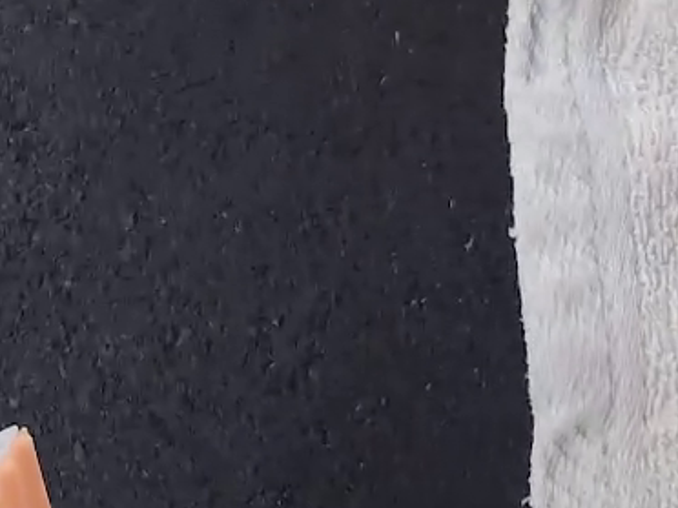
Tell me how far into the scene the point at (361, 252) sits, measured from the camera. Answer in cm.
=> roughly 16.1 centimetres
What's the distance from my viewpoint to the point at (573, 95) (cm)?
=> roughly 16.6 centimetres
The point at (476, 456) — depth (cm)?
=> roughly 15.2 centimetres
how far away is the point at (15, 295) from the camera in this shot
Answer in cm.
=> roughly 16.0 centimetres
